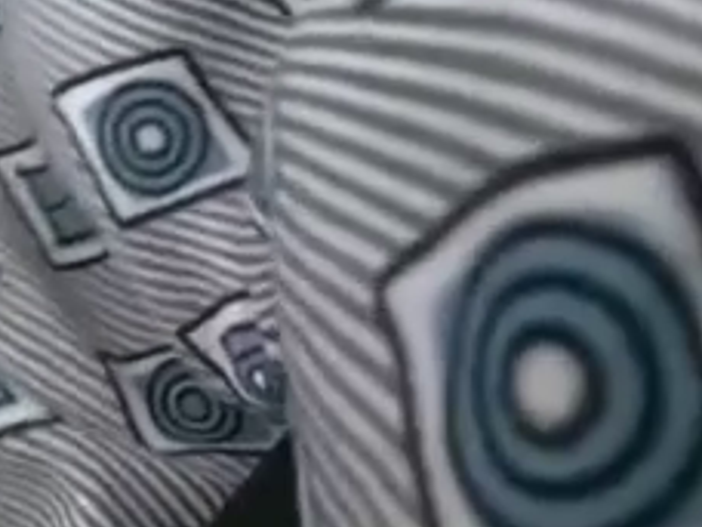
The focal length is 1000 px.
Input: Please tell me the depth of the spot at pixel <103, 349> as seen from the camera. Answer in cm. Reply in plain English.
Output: The distance from the camera to the spot at pixel <103, 349> is 13.9 cm.
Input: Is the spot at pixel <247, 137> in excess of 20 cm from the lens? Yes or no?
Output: No
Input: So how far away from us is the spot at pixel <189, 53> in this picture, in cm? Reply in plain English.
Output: In this image, the depth of the spot at pixel <189, 53> is roughly 14.0 cm.
